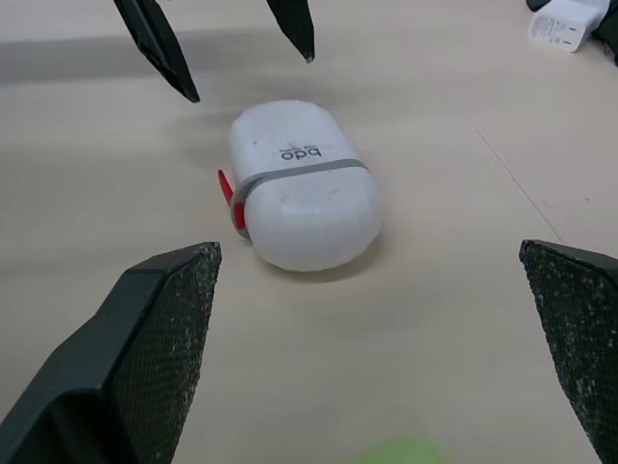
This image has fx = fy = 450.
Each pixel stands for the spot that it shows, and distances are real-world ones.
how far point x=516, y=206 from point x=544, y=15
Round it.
Roughly 28 cm

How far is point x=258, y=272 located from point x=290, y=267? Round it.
Roughly 2 cm

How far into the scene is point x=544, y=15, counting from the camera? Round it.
Roughly 42 cm

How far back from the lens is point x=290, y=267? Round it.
Roughly 20 cm

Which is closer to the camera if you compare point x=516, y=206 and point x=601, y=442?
Point x=601, y=442

